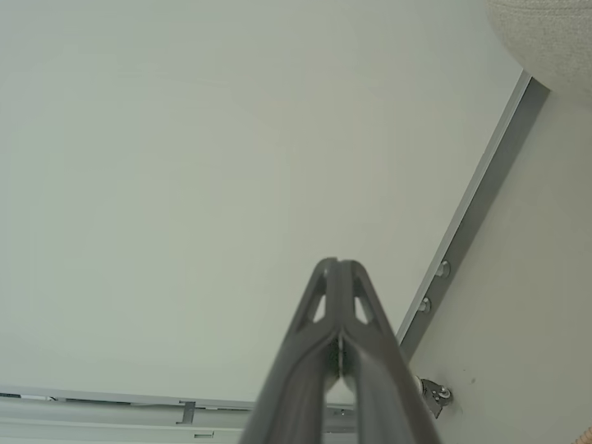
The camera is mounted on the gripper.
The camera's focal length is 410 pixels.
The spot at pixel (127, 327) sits 75 cm from the camera.
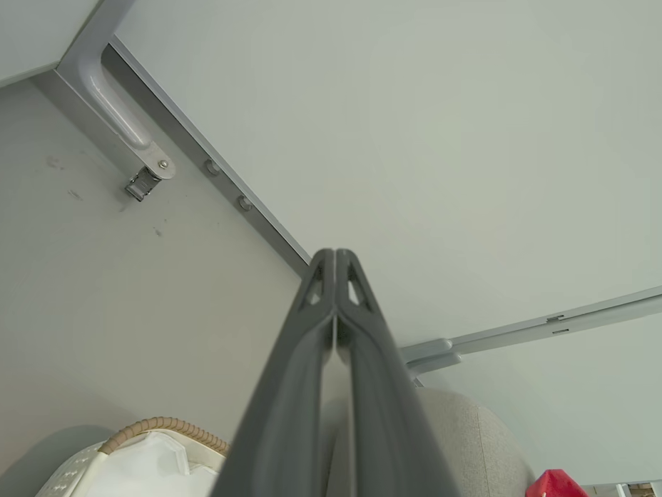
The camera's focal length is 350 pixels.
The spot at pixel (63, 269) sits 44 cm from the camera.
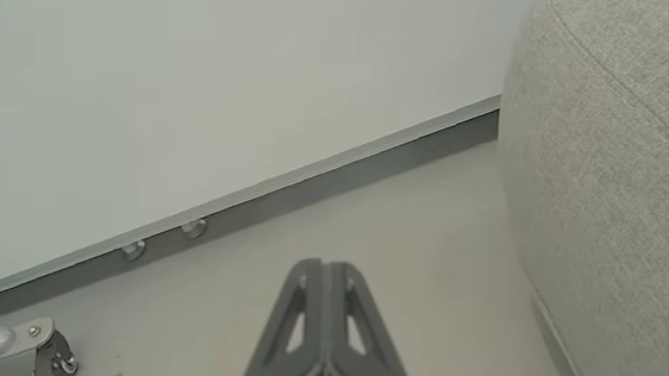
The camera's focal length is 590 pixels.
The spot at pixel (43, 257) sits 78 cm from the camera.
